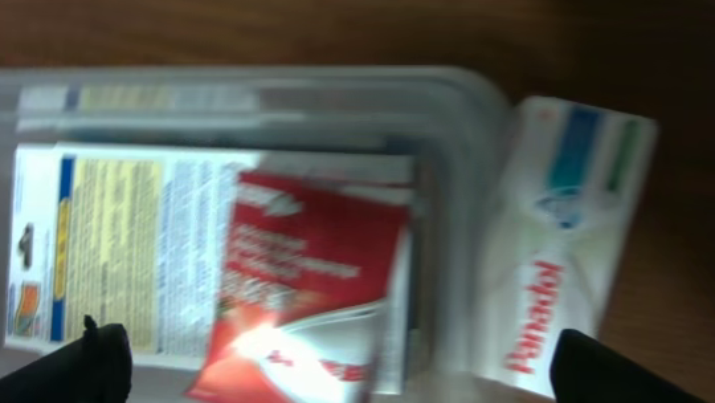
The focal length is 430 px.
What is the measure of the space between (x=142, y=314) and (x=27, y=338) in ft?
0.218

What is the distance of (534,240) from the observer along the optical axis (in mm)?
184

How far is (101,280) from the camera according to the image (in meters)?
0.195

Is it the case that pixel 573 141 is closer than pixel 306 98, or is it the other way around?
pixel 573 141

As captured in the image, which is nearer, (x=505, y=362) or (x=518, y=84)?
(x=505, y=362)

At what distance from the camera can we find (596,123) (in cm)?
18.2

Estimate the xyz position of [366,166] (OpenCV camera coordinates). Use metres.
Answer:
(0.003, -0.012, 0.153)

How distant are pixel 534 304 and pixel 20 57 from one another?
0.304 metres

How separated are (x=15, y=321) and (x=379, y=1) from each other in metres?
0.242

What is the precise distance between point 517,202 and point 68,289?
0.211m

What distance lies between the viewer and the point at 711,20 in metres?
0.205

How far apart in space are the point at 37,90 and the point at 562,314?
0.296 m

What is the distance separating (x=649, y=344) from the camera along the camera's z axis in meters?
0.199

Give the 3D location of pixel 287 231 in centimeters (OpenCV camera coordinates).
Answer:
(-2.5, 1.1, 15.2)

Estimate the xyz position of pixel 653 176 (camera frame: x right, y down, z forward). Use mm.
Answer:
(137, -11, 203)

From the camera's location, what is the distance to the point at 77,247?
19.7 centimetres

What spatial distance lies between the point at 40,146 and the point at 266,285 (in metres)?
0.144

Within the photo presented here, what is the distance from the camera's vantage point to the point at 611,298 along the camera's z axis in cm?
20.2

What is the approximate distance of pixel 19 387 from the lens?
2.66 inches

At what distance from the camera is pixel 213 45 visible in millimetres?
229

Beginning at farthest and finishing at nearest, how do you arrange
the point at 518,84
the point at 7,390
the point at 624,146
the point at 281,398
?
the point at 518,84 > the point at 624,146 > the point at 281,398 > the point at 7,390

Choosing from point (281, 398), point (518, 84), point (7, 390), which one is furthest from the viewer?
point (518, 84)

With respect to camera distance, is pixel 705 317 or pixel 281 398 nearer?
pixel 281 398
